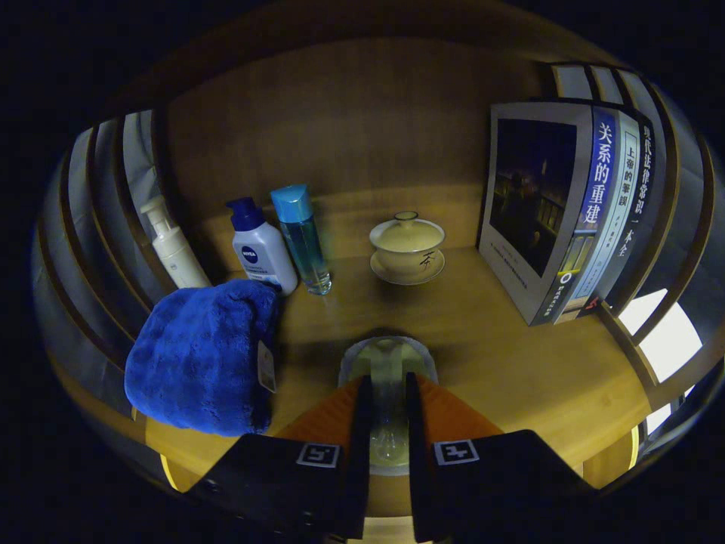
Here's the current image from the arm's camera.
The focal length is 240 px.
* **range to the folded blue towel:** 15.0 centimetres
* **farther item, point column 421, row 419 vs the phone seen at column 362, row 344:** no phone in view
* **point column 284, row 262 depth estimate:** 27.4 centimetres
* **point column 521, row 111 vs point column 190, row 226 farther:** point column 190, row 226
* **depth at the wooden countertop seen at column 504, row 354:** 17.6 centimetres
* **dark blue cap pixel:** column 246, row 214
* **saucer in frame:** yes
